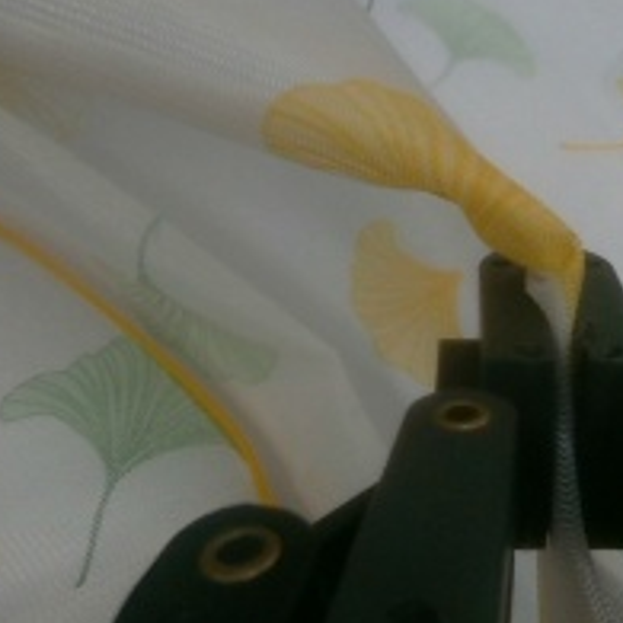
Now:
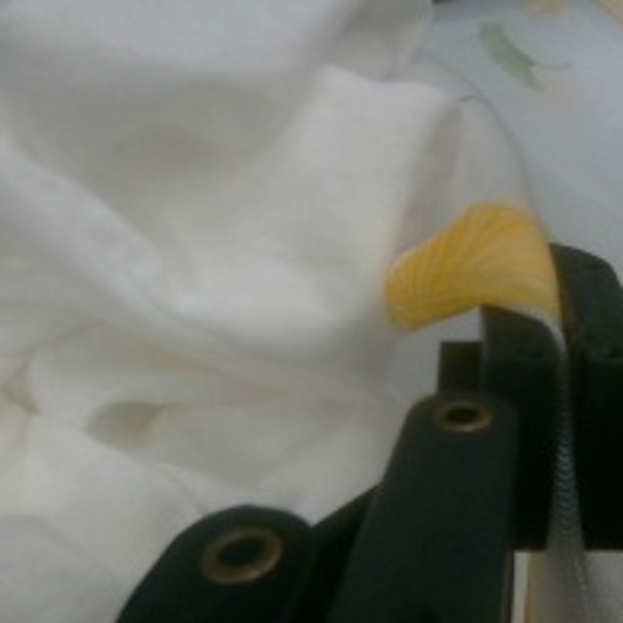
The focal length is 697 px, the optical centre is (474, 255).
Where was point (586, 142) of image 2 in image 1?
out of view
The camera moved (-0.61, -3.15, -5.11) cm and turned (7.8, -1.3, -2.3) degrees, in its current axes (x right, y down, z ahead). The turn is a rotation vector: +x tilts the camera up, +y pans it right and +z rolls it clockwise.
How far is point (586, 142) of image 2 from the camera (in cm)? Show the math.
Same point in image 1: out of view, so can't triangulate
Estimated depth ≈ 36.8 cm
